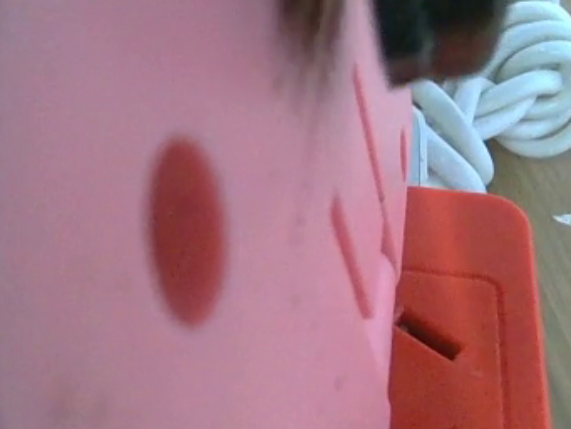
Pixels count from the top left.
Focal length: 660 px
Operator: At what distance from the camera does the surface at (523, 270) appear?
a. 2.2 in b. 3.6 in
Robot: b
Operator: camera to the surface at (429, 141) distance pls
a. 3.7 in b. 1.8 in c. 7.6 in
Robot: c
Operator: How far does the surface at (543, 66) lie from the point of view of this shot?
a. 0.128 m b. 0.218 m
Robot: b
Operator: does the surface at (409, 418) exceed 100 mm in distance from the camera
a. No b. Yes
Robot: a
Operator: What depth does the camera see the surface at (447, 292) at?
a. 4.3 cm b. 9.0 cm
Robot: b
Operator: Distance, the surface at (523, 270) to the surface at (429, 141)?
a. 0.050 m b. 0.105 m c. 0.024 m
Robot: b
